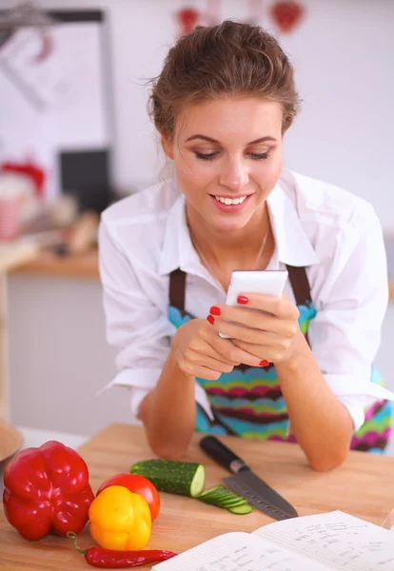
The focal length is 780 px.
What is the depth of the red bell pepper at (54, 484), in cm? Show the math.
Edges: (46, 442), (46, 535)
Real size ≈ 12.7 cm
Size in the image = 535 − 442 = 93 px
Distance from the camera = focal length × real size ÷ size in the image = 780 × 12.7 ÷ 93 = 106.5 cm
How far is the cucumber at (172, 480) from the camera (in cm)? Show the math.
Edges: (129, 470), (204, 482)
Real size ≈ 11.7 cm
Size in the image = √((204 − 129)² + (482 − 470)²) = 76 px
Distance from the camera = focal length × real size ÷ size in the image = 780 × 11.7 ÷ 76 = 120.1 cm
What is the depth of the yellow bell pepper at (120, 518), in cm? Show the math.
Edges: (120, 486), (120, 550)
Real size ≈ 8.5 cm
Size in the image = 550 − 486 = 64 px
Distance from the camera = focal length × real size ÷ size in the image = 780 × 8.5 ÷ 64 = 103.6 cm
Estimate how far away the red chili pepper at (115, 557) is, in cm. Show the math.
Edges: (67, 533), (175, 555)
Real size ≈ 14.0 cm
Size in the image = √((175 − 67)² + (555 − 533)²) = 110 px
Distance from the camera = focal length × real size ÷ size in the image = 780 × 14.0 ÷ 110 = 99.3 cm
